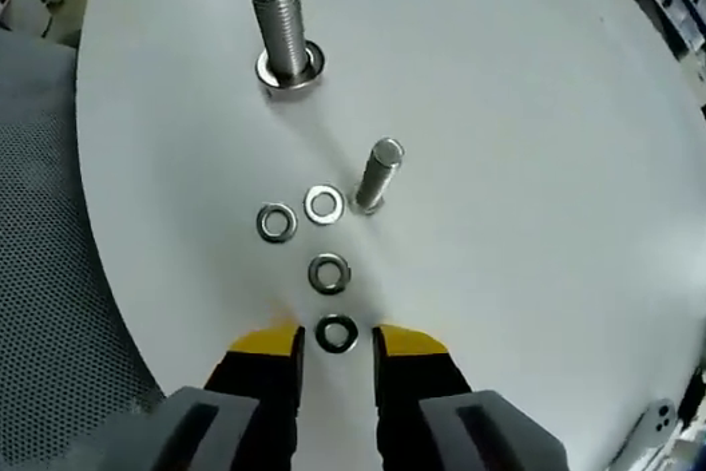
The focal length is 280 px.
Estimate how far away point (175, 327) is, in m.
0.127
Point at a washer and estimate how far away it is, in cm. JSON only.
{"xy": [324, 220], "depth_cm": 13.6}
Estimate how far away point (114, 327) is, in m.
0.131
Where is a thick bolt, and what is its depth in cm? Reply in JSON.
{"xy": [276, 2], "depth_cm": 8.9}
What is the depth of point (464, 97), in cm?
15.0
